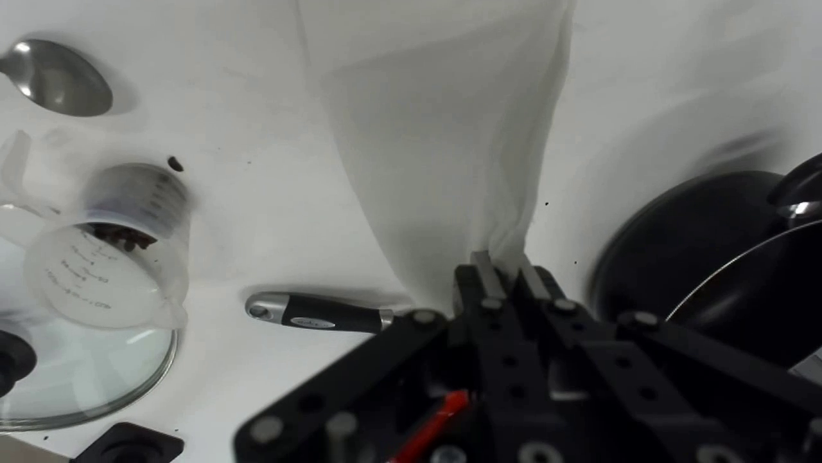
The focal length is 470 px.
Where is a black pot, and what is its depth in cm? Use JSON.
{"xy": [668, 251], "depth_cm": 44.5}
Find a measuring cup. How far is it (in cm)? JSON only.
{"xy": [173, 253], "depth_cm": 28.3}
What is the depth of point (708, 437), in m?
0.076
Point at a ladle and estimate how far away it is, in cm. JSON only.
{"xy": [340, 316], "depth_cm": 42.6}
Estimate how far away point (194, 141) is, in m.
0.326
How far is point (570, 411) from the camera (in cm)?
9.3
